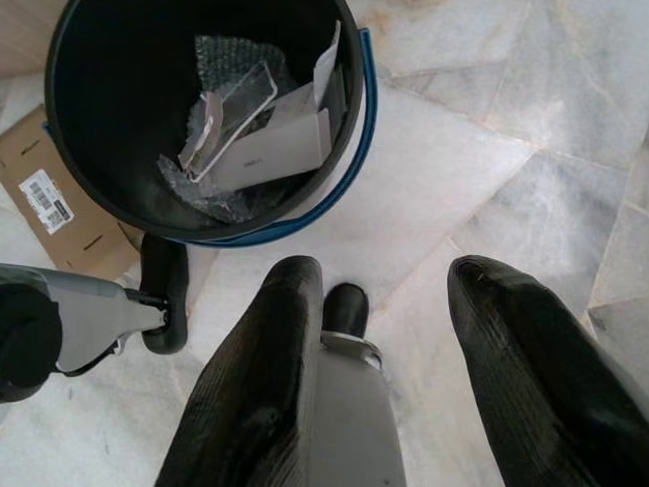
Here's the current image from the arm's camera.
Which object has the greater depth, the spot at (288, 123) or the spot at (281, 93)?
the spot at (281, 93)

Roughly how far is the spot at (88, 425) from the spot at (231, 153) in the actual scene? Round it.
51 centimetres

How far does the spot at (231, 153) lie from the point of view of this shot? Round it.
49 centimetres

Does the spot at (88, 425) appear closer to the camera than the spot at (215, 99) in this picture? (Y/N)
N

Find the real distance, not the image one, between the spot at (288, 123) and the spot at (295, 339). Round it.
40 centimetres

